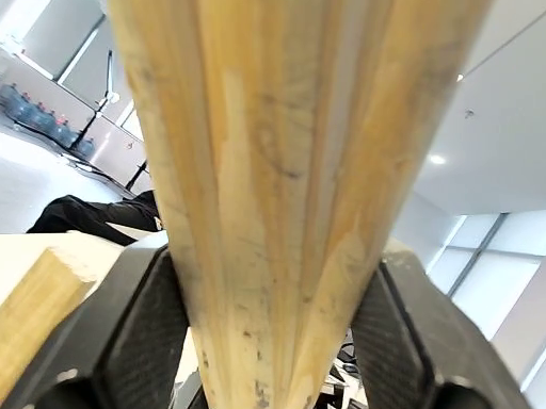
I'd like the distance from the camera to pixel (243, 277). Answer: roughly 68 mm
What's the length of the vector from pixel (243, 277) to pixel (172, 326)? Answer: roughly 21 mm
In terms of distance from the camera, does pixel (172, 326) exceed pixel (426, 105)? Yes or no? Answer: yes
